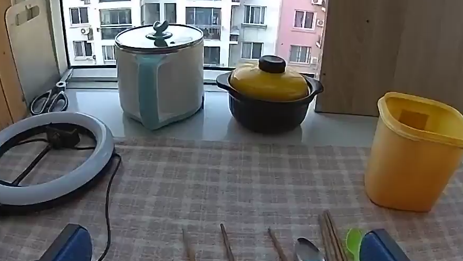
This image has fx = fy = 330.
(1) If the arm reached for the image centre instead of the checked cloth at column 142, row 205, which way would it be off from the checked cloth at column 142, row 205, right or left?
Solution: right
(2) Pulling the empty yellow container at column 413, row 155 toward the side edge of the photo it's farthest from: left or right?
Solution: left
